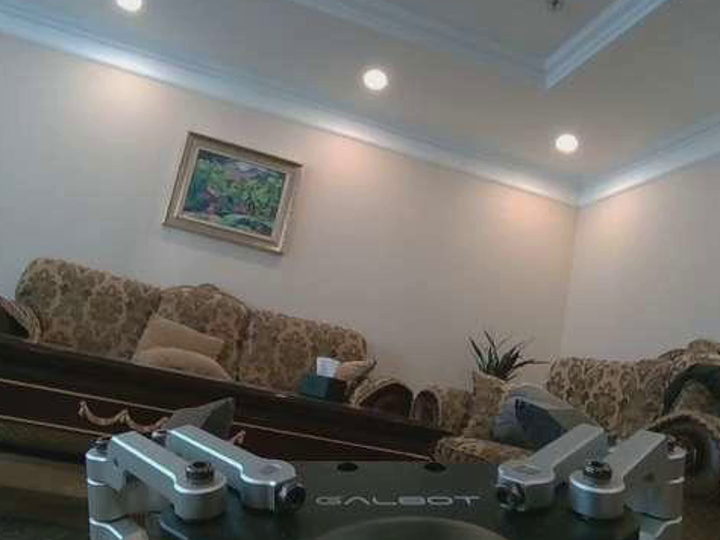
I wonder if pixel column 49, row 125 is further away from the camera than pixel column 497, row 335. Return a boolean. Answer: false
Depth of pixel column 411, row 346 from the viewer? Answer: 418 cm
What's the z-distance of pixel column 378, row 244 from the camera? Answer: 423 cm
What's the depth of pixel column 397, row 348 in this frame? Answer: 414 cm
